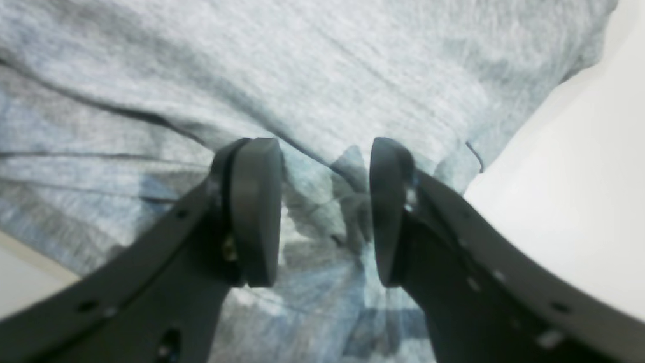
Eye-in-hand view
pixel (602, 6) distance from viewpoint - 13.6 centimeters.
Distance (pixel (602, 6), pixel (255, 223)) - 16.3 centimeters.
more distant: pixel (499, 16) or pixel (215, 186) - Pixel (499, 16).
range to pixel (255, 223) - 8.6 centimeters.
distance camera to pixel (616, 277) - 17.1 centimeters.
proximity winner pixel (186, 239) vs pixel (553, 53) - Pixel (186, 239).
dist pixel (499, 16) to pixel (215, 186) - 13.4 centimeters.
